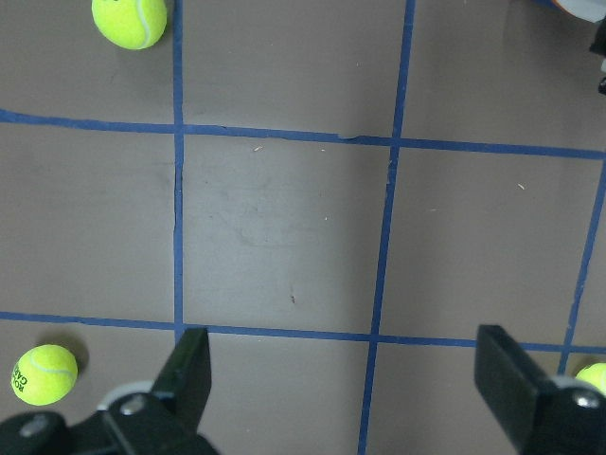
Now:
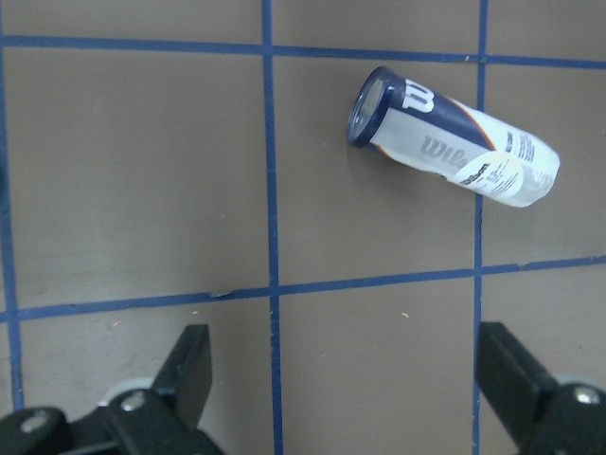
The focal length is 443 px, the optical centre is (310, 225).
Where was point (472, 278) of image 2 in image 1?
[600, 161]
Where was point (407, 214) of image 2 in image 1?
[543, 83]
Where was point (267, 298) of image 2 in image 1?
[388, 147]
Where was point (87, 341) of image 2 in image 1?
[233, 160]
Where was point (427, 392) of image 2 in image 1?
[528, 266]
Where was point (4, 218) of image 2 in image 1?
[179, 44]
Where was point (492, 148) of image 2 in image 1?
out of view
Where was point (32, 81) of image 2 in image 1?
out of view
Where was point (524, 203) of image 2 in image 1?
out of view
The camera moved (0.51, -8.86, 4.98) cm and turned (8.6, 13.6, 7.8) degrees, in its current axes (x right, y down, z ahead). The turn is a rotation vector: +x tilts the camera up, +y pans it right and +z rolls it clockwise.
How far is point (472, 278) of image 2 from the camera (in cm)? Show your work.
In image 1: (600, 161)
Lens distortion: small
Corrected for the turn = (600, 161) rotated by (-8.6, -13.6, -7.8) degrees = (460, 204)
Parallax in y = 204 - 278 = -74 px
Pixels from centre = 204 - 225 = -21 px
Depth = (focal length · move down - pixels from centre · move ahead) / parallax = (443 · (-8.86) - (-21) · 4.98) / (-74) = (-3924.98 - (-104.58)) / (-74) = -3820.4 / (-74) = 51.6 cm
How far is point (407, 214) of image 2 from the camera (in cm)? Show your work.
In image 1: (543, 83)
Lens distortion: small
Corrected for the turn = (543, 83) rotated by (-8.6, -13.6, -7.8) degrees = (402, 142)
Parallax in y = 142 - 214 = -72 px
Pixels from centre = 142 - 225 = -83 px
Depth = (focal length · move down - pixels from centre · move ahead) / parallax = (443 · (-8.86) - (-83) · 4.98) / (-72) = (-3924.98 - (-413.34)) / (-72) = -3511.64 / (-72) = 48.8 cm
